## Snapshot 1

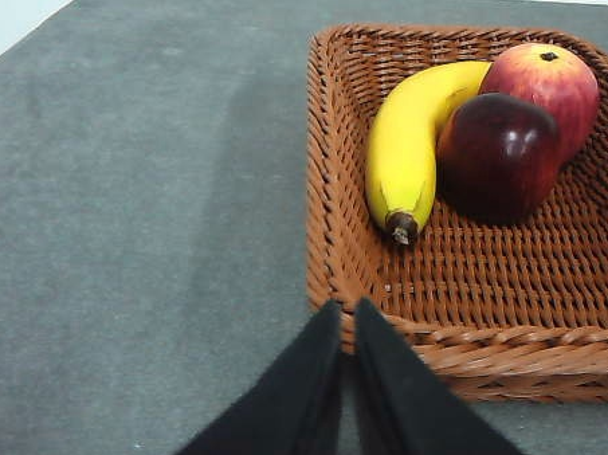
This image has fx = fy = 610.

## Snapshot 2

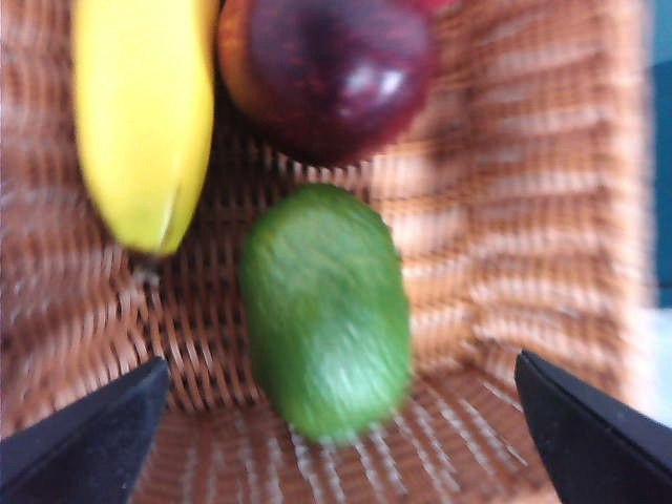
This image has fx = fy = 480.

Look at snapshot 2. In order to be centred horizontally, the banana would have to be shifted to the right.
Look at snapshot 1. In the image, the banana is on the right.
